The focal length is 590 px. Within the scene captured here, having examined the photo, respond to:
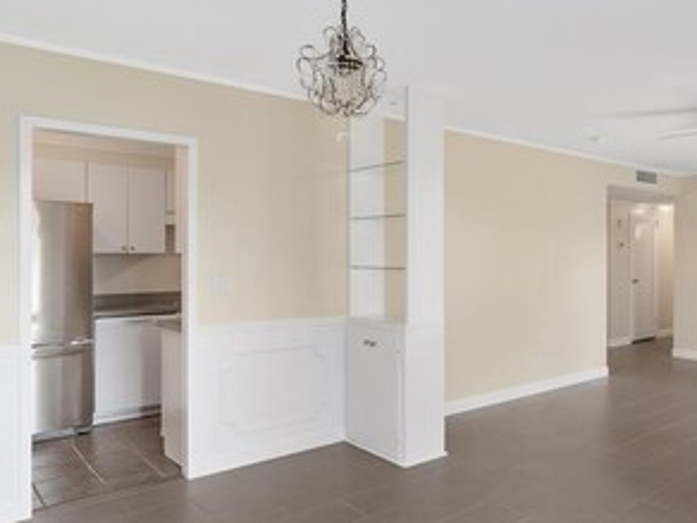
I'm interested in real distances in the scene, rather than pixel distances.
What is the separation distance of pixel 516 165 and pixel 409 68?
2431mm

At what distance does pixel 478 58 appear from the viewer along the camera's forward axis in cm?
333

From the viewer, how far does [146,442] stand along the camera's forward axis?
502cm

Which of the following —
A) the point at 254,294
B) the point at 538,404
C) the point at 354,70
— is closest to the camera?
the point at 354,70

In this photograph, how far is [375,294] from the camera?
4818 millimetres

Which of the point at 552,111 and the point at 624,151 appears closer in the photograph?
the point at 552,111

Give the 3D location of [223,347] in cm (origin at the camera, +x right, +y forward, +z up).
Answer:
(-73, 422, -56)

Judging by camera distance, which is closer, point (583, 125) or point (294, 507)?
point (294, 507)

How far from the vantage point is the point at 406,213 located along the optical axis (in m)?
4.06

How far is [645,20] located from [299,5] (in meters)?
1.64

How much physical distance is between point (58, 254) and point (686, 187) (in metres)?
6.95

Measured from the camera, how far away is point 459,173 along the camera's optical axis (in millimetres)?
5276

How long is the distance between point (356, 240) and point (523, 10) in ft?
7.93

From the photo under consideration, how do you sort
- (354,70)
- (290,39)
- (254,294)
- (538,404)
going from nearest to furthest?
(354,70) → (290,39) → (254,294) → (538,404)

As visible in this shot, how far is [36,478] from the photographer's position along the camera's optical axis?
4340 millimetres

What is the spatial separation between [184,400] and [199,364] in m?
0.24

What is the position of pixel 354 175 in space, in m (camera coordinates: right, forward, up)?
(0.12, 4.66, 0.67)

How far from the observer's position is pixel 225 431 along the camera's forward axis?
4.22m

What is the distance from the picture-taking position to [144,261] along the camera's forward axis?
6.34 metres

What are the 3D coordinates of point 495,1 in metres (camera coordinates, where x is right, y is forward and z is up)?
(0.68, 2.53, 1.17)

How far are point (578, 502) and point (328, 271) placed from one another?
240 centimetres

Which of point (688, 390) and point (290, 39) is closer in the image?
point (290, 39)

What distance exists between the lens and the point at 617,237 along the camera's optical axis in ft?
27.2
